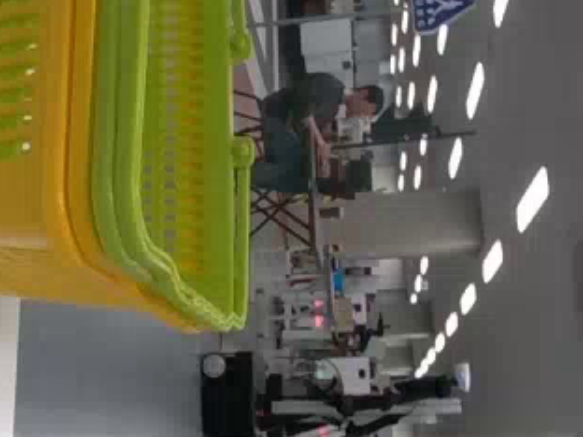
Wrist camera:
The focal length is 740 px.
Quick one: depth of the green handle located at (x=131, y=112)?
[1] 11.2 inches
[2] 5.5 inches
[1]
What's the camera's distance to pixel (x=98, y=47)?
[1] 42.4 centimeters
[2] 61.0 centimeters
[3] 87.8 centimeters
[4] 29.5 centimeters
[4]
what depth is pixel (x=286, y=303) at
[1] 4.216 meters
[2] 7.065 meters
[2]
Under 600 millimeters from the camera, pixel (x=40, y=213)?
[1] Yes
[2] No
[1]
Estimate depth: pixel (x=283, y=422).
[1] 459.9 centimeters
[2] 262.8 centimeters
[1]
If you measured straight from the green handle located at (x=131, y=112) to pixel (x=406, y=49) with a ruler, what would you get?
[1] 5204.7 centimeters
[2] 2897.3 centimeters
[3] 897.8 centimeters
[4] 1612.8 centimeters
[3]
